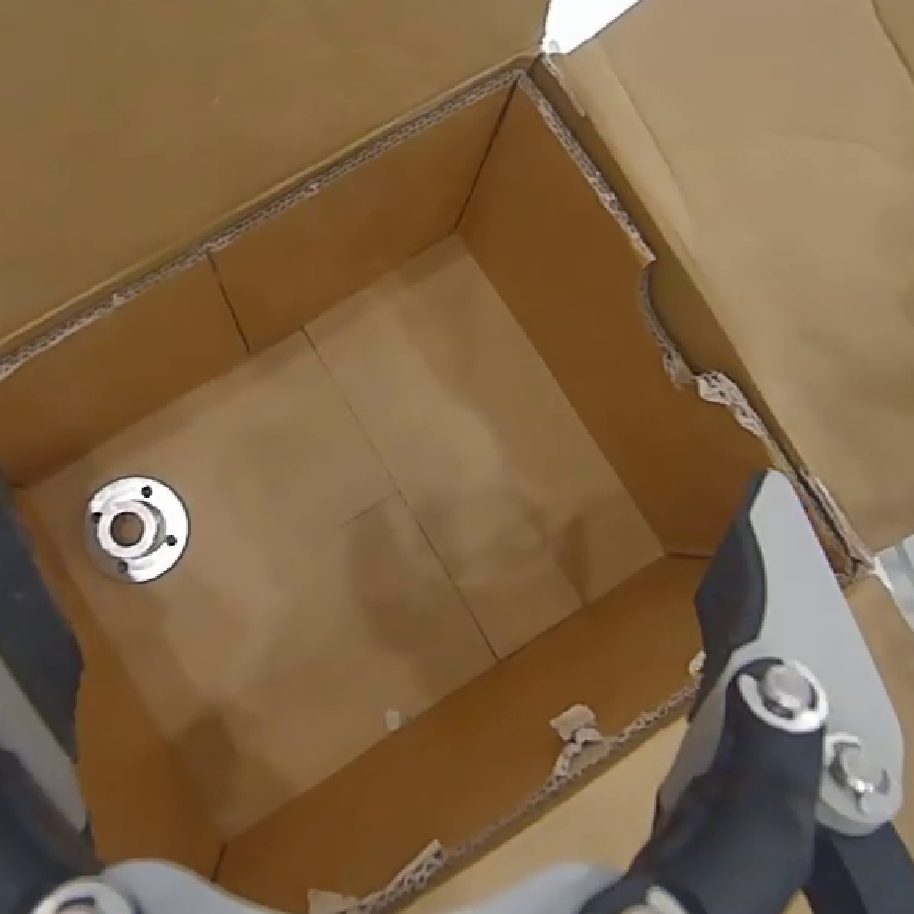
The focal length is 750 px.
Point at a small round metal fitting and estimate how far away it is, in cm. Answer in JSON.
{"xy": [140, 529], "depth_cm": 41.3}
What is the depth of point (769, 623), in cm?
9.4
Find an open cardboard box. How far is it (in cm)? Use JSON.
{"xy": [97, 46], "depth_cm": 19.6}
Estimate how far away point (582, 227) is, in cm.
32.2
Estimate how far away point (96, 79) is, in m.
0.203
